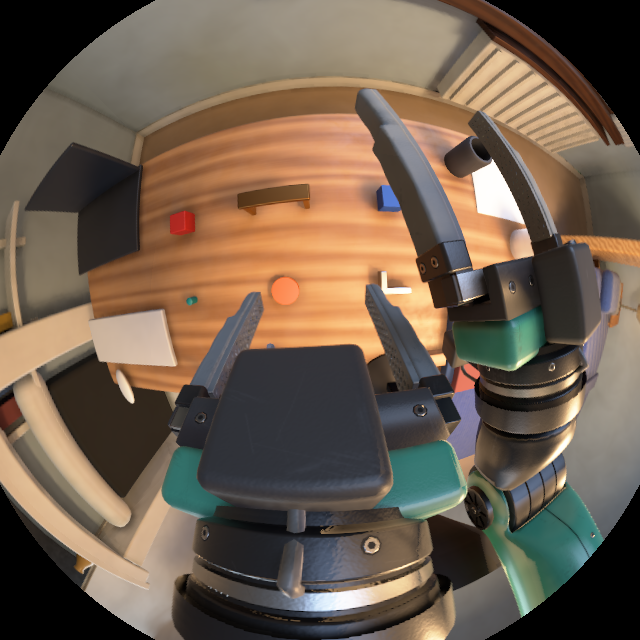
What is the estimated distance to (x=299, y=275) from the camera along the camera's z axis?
0.391 metres

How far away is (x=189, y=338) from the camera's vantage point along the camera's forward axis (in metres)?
0.424

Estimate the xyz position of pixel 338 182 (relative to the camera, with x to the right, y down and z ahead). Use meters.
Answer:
(0.034, -0.254, 0.345)

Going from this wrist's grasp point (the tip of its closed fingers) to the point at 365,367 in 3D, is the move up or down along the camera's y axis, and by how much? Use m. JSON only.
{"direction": "down", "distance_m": 0.028}

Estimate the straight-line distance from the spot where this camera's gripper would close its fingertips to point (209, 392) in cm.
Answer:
10.9

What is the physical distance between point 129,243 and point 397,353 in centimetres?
58.5

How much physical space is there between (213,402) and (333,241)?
1.182 feet

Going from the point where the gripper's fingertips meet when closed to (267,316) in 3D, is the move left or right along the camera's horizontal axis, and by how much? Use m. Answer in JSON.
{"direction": "left", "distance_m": 0.096}

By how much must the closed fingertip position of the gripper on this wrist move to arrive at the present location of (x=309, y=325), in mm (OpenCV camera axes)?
(-15, 28, 248)

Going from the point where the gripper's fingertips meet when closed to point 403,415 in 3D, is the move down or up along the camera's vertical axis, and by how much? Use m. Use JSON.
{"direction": "down", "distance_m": 0.045}

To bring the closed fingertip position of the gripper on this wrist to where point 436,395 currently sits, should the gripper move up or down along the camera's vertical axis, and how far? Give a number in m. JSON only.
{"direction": "down", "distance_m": 0.046}

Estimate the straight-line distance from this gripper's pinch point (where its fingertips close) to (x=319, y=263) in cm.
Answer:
23.3

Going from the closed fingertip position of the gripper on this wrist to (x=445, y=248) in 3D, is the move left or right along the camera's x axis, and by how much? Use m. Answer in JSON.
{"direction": "right", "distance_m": 0.047}

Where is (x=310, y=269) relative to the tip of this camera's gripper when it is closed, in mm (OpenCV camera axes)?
(-12, -74, 220)

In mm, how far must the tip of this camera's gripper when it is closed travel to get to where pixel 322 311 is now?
241

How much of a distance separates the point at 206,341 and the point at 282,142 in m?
0.443

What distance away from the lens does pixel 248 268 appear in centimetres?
38.7

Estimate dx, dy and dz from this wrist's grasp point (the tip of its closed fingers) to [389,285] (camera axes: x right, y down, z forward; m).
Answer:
(0.138, -0.048, 0.227)

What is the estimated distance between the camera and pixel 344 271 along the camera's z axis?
0.389 m

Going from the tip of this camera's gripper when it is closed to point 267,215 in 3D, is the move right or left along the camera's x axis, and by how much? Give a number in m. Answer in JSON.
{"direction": "left", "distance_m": 0.092}
